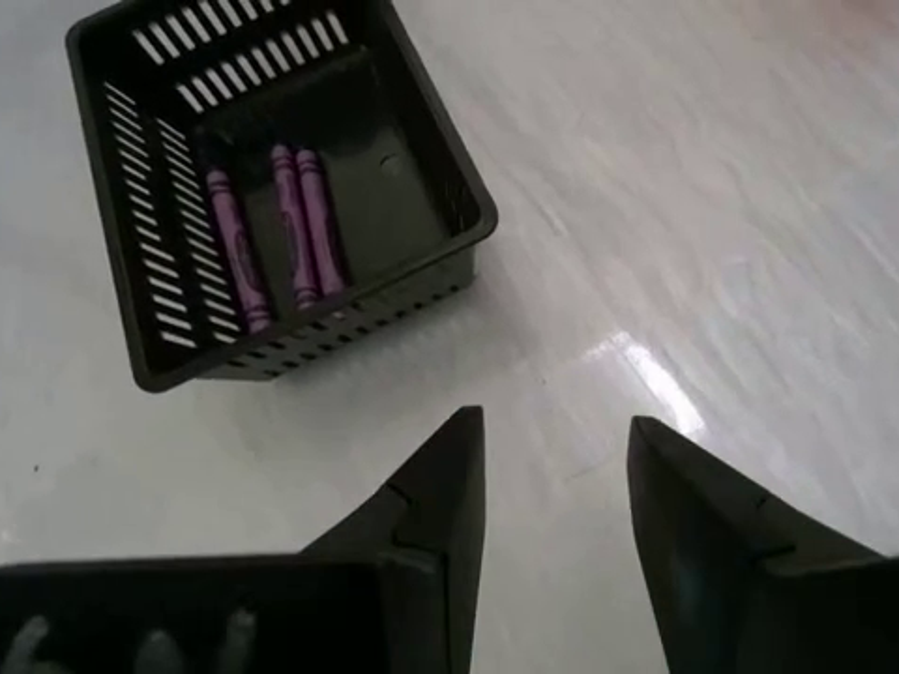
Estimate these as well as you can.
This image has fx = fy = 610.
Q: I'm trying to aim at the black basket located at column 236, row 75 — tell me the sideways and up/down shift.
(A) 12.1 cm to the right / 7.0 cm down
(B) 12.1 cm to the left / 7.0 cm up
(C) 12.1 cm to the left / 7.0 cm down
(D) 12.1 cm to the right / 7.0 cm up
A: B
Q: How far are the tips of the gripper jaws from the purple crayon located at column 227, row 216?
(A) 18.7 cm
(B) 29.0 cm
A: A
Q: how much further forward from the fingertips to the black basket located at column 236, row 75
(A) 17.8 cm
(B) 6.5 cm
(C) 29.6 cm
(D) 10.7 cm
A: A
